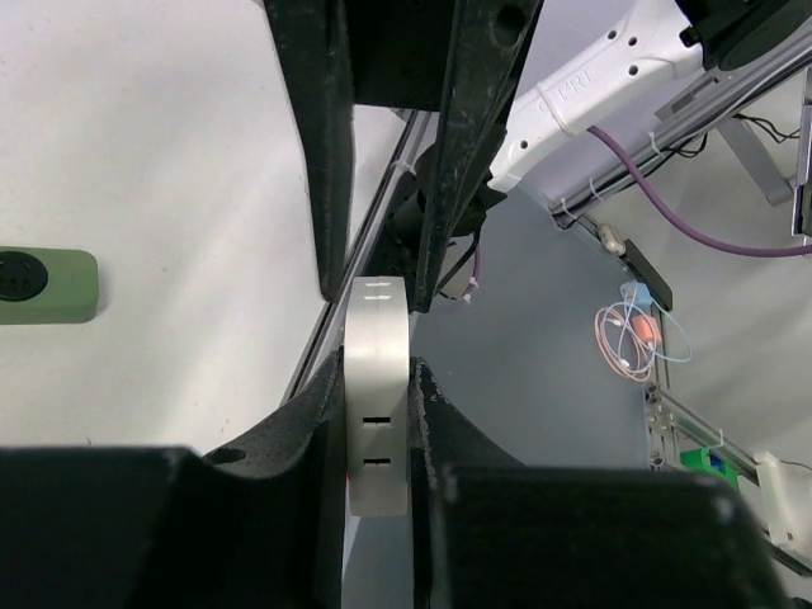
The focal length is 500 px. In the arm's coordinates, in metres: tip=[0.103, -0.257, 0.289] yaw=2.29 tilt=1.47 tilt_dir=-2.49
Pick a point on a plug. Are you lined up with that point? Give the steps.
Plug: pixel (377, 406)
Spot straight below the gripper: (177, 508)
Offset right in the picture: about -0.009 m (measured in the arm's xy plane; from this camera angle, the point appears right of the landing spot)
Offset up in the picture: about -0.018 m (measured in the arm's xy plane; from this camera angle, the point appears above the landing spot)
Picture right, in the arm's axes = (cos(yaw), sin(yaw)) = (cos(2.29), sin(2.29)) = (-0.659, 0.752)
Picture up, in the arm's axes = (-sin(yaw), cos(yaw)) = (-0.752, -0.659)
Move = offset right * picture right + offset up * picture up = -0.009 * (-0.659, 0.752) + (-0.018) * (-0.752, -0.659) = (0.019, 0.005) m
New position = tip + move = (0.103, -0.257) + (0.019, 0.005) = (0.122, -0.252) m
Length of the move = sqrt(0.019^2 + 0.005^2) = 0.01965 m
Lined up (within 0.02 m)? 0.01965 < 0.02, so yes
